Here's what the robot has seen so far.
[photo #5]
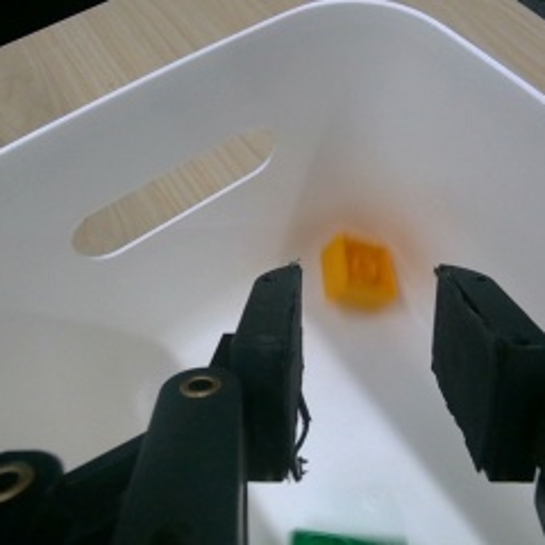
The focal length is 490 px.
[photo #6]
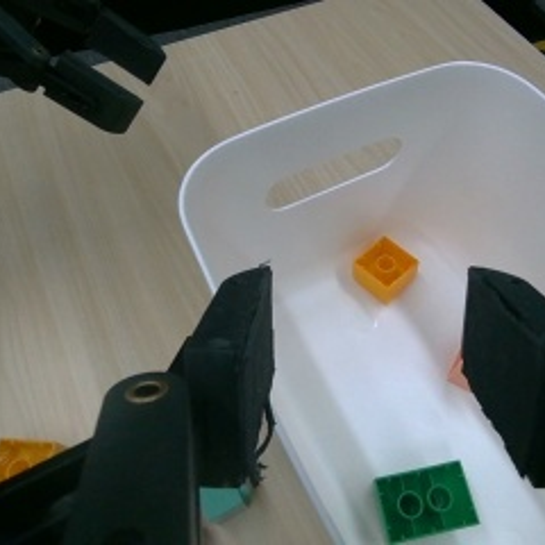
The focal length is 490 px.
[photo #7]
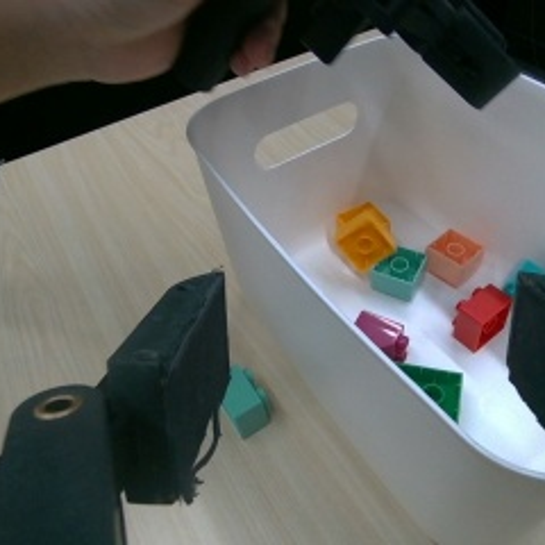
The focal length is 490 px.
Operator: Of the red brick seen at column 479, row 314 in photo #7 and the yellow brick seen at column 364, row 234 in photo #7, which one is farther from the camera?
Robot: the yellow brick
